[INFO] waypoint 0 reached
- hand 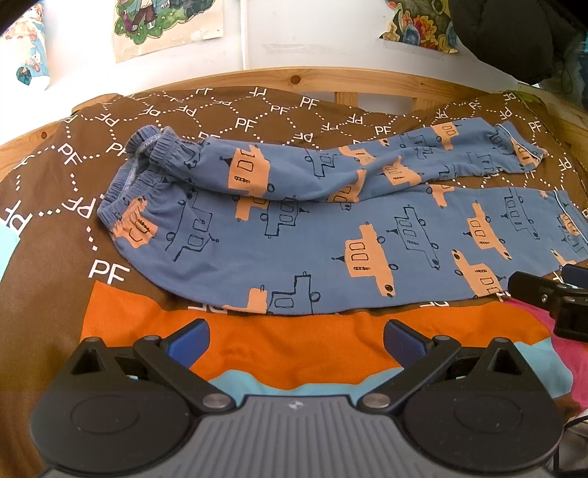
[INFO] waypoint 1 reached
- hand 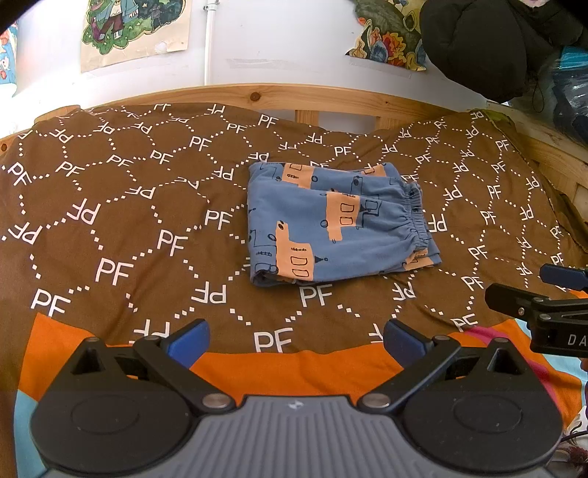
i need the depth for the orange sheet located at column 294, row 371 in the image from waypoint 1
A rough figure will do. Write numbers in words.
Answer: One hundred ninety millimetres.
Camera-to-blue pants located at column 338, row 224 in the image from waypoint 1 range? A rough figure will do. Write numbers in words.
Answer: Three hundred seven millimetres.
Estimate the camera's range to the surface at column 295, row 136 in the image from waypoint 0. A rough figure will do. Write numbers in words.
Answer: Four hundred seventeen millimetres.
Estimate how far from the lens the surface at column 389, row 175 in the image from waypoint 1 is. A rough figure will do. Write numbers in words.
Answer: Three hundred fifty-six millimetres.
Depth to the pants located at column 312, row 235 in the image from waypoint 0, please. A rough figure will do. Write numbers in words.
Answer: Two hundred eighty-eight millimetres.
